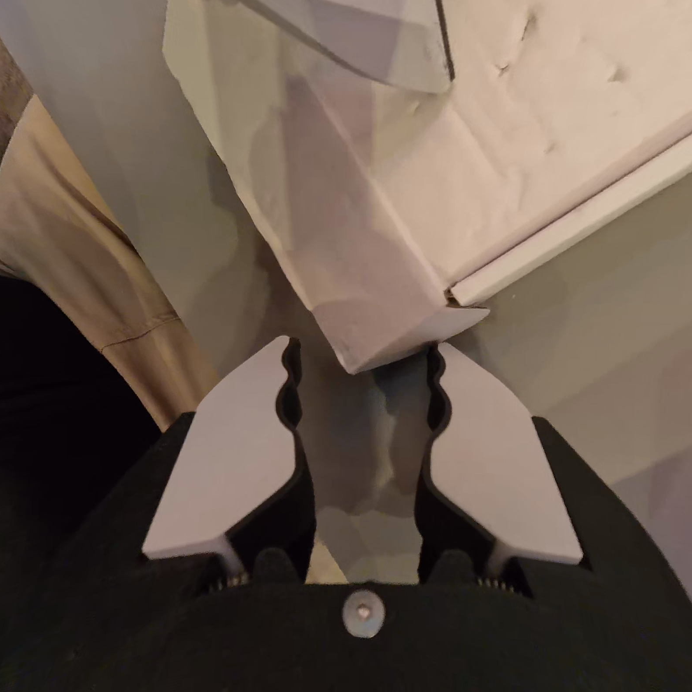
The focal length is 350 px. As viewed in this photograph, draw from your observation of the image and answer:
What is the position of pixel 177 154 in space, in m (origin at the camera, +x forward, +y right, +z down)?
(0.201, -0.088, -0.100)

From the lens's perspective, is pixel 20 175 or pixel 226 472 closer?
pixel 226 472

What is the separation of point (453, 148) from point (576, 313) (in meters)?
0.076

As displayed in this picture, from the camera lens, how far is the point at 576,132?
0.263ft

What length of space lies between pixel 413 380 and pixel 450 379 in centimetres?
5.4

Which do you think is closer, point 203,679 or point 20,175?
point 203,679

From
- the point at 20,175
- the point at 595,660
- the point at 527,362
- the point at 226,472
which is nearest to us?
the point at 595,660

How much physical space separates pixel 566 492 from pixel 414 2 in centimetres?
10.1

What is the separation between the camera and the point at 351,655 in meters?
0.042

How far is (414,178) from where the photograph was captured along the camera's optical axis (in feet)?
0.321

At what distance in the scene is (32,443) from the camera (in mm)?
172

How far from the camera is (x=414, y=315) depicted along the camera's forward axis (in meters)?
0.101

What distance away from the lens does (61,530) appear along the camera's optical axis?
15.9 centimetres

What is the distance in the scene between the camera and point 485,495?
6.7cm

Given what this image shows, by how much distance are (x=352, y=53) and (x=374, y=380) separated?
0.115 meters

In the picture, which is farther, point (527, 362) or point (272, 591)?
point (527, 362)

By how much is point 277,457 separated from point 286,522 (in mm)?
14

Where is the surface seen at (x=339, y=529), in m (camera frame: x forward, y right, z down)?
(0.178, -0.003, 0.097)

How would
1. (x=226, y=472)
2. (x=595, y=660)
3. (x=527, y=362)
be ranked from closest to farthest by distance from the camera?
(x=595, y=660), (x=226, y=472), (x=527, y=362)

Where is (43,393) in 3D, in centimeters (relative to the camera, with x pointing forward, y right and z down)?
(19.1, -15.6, 2.6)

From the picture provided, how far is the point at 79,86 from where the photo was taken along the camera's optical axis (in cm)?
22.7

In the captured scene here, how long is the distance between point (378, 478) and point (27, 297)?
0.248 metres

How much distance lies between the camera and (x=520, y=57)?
84 millimetres
